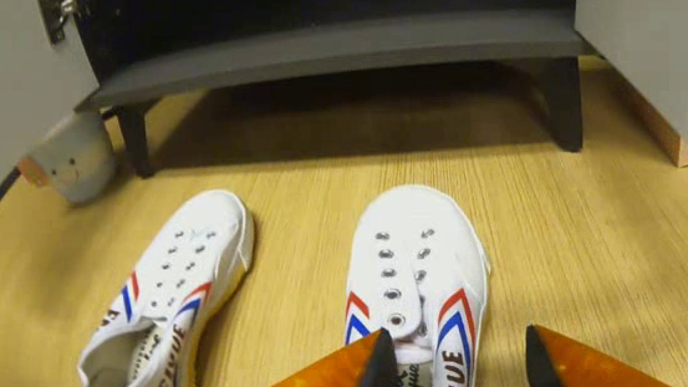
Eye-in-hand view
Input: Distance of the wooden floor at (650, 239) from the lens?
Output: About 0.253 m.
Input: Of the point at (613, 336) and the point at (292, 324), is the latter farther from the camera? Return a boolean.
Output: True
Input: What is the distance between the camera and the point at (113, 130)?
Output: About 0.610 m.
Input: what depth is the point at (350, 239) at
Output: About 0.331 m.
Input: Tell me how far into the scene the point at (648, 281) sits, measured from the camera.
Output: About 0.228 m.
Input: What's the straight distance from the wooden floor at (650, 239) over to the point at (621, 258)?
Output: About 0.037 m.
